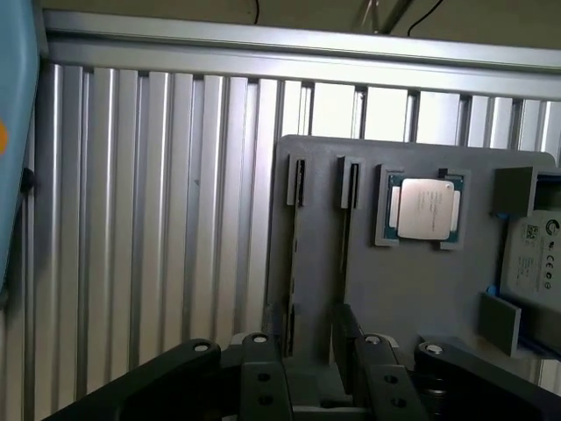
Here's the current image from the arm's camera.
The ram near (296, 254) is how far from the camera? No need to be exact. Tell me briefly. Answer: From where the picture was taken, the ram near (296, 254) is about 10 in away.
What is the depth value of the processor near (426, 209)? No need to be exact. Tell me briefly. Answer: Seen from the camera, the processor near (426, 209) lies at a depth of 9 in.
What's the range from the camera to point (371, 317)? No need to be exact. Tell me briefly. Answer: Point (371, 317) sits 10 in from the camera.
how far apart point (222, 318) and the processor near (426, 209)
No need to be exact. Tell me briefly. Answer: The segment joining point (222, 318) and the processor near (426, 209) has a length of 7 in.
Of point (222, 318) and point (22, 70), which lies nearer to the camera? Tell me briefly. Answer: Measured from the camera, the closer of point (222, 318) and point (22, 70) is point (22, 70).
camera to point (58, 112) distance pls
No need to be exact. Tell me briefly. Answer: From the viewpoint of this photo, point (58, 112) is 10 in away.
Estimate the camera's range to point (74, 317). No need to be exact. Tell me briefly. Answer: Point (74, 317) sits 10 in from the camera.
